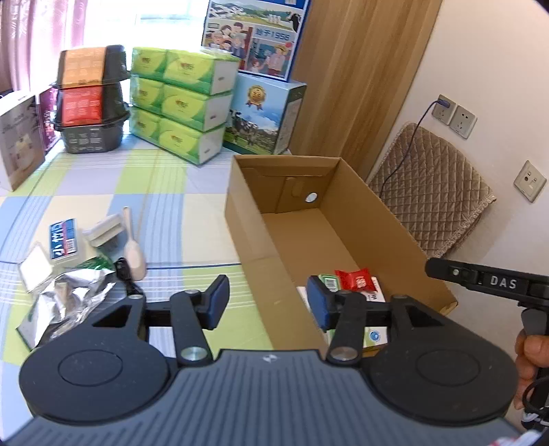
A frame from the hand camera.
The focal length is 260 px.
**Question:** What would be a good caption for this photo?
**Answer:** A black gripper reaches over a cluttered table with an open cardboard box, stacked packages and small items.

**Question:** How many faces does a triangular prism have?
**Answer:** A triangular prism has five faces.

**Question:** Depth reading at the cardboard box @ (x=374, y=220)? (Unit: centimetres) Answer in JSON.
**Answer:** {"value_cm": 40.2}

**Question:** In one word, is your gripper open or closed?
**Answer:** Open

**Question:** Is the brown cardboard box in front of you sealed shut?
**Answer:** No, it's open.

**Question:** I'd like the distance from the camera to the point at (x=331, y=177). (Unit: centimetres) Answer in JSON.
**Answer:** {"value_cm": 49.0}

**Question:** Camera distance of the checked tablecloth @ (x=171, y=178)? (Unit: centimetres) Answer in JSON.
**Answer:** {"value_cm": 50.7}

